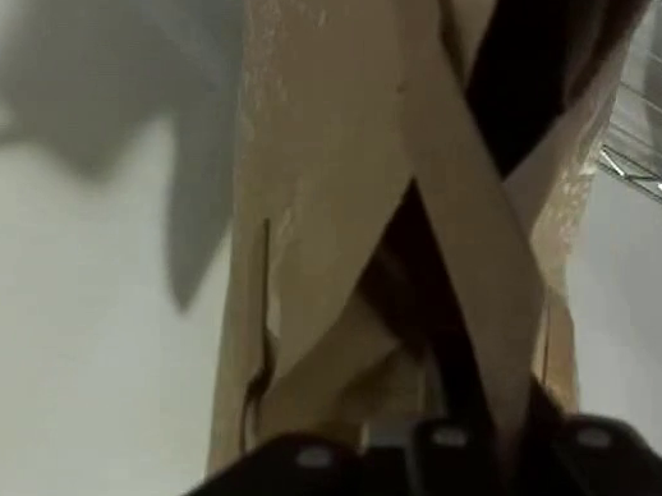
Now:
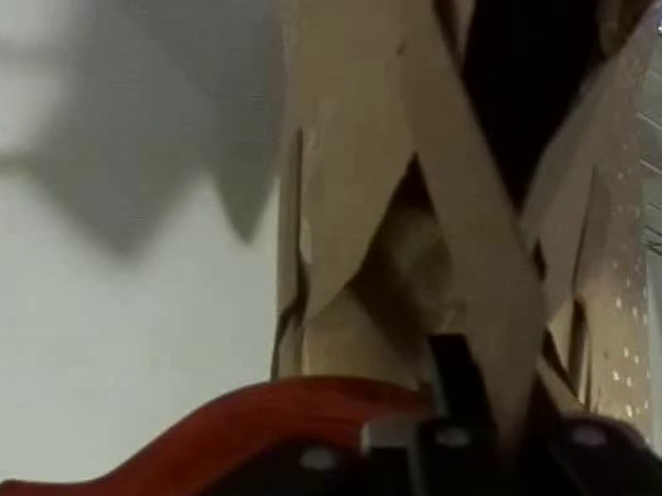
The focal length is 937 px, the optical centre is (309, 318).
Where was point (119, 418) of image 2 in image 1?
[138, 404]
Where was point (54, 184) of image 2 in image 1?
[64, 152]
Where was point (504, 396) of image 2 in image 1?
on the gripper
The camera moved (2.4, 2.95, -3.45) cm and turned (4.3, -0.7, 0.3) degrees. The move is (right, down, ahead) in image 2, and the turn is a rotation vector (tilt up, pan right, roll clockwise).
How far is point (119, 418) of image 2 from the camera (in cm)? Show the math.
Same point in image 1: (138, 404)
Lens distortion: small
With the camera's turn undone = (138, 404) rotated by (-4.3, 0.7, -0.3) degrees = (149, 476)
Parallax in y = 476 - 418 = 58 px
Pixels from centre = 476 - 318 = 158 px
Depth = (focal length · move down - pixels from centre · move ahead) / parallax = (937 · 2.95 - 158 · (-3.45)) / 58 = (2764.15 - (-545.1)) / 58 = 3309.25 / 58 = 57.1 cm
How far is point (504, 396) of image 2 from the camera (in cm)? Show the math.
Same point in image 1: it moves with the camera, so can't triangulate
Estimated depth ≈ 14.1 cm
